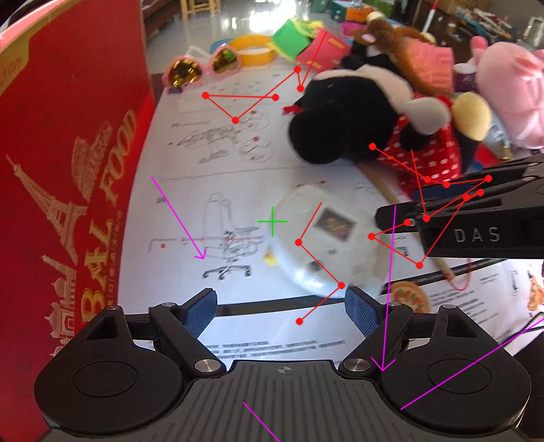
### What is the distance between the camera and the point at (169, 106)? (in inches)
~11.1 inches.

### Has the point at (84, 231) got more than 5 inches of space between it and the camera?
Yes.

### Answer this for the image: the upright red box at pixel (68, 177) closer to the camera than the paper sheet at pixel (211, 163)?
Yes.

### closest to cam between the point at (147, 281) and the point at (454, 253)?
The point at (454, 253).

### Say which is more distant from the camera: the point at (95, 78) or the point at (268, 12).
The point at (268, 12).

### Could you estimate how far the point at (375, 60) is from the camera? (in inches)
~10.5 inches.

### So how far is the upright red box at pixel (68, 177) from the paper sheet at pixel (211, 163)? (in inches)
~5.6 inches.

